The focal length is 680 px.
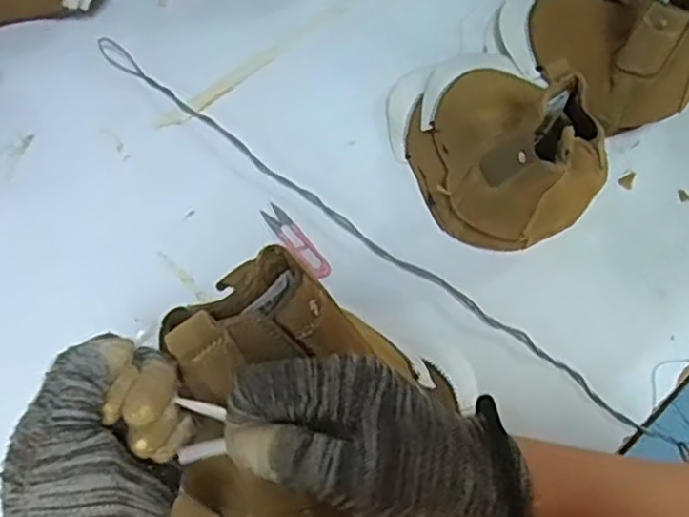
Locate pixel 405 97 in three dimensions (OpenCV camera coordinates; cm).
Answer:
(7.1, -18.6, 78.7)

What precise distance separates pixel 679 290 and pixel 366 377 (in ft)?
1.817

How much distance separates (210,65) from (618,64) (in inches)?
18.14

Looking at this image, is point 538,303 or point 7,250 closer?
point 538,303

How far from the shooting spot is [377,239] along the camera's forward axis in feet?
2.373

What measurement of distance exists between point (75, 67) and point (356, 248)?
407 mm

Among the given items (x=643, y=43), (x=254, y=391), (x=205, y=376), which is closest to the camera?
(x=254, y=391)

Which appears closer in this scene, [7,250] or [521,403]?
[521,403]

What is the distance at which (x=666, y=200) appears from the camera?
76.4 centimetres

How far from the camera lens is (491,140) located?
2.297 feet

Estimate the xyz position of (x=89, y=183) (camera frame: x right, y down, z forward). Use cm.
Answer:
(-28.9, -8.5, 78.0)

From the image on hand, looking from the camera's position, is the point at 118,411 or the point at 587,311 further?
the point at 587,311

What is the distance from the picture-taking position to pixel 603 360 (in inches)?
26.72

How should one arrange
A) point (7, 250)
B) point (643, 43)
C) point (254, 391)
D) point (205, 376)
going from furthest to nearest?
point (7, 250) → point (643, 43) → point (205, 376) → point (254, 391)

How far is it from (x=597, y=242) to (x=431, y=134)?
21.8 cm

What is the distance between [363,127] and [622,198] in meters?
0.305

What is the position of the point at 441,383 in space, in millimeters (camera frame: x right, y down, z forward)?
(88, 114, 615)

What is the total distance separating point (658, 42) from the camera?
0.661 meters

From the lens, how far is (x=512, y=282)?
2.319ft

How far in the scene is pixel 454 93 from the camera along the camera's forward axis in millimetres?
742

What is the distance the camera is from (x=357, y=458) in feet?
0.895

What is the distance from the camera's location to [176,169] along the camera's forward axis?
77.3 cm

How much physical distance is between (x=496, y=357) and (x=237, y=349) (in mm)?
395
